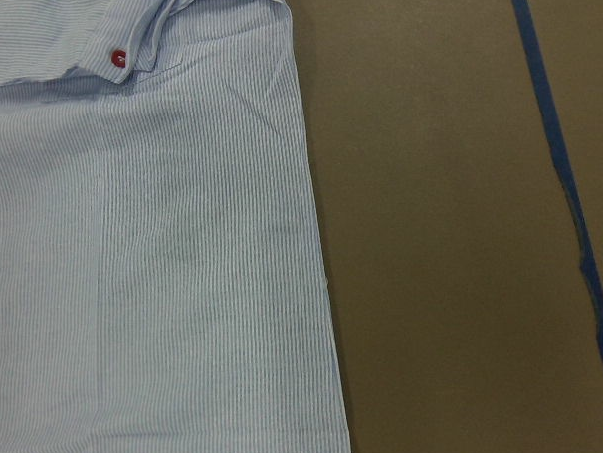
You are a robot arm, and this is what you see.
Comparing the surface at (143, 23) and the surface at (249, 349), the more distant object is the surface at (143, 23).
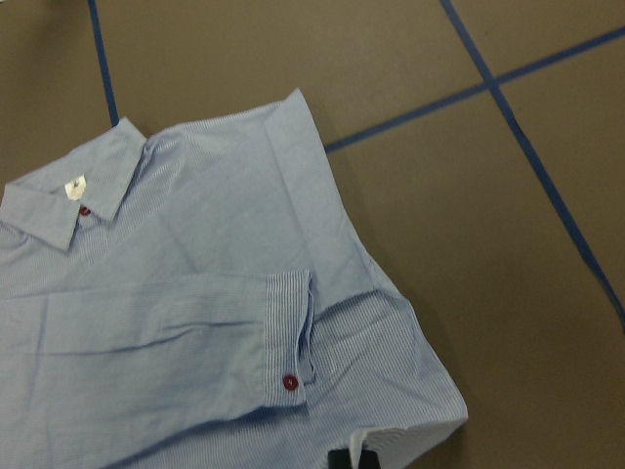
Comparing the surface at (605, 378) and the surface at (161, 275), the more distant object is the surface at (161, 275).
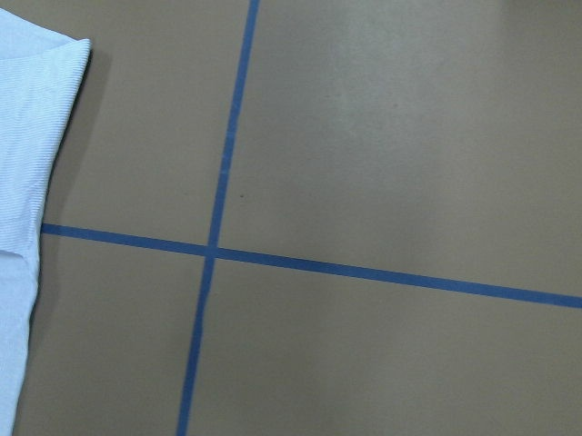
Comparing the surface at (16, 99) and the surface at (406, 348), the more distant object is the surface at (16, 99).
